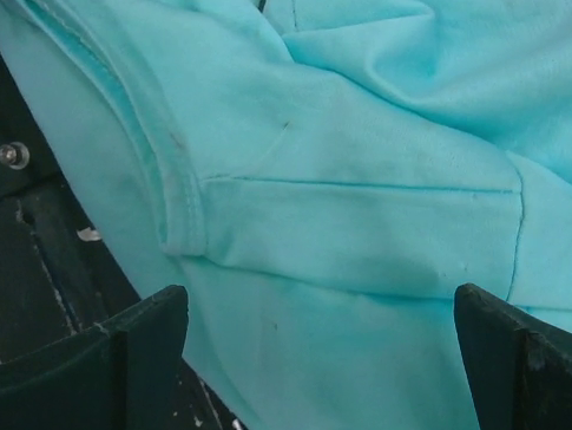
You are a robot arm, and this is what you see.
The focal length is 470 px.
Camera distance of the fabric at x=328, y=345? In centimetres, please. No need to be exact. Approximately 18 centimetres
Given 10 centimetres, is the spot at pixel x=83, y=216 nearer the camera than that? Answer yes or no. No
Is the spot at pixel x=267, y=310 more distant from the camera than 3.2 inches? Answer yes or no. Yes
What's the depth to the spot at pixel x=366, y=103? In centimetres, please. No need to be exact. Approximately 17 centimetres
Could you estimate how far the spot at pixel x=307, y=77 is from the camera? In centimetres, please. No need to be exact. Approximately 18 centimetres
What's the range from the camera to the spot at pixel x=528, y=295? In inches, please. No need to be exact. Approximately 6 inches
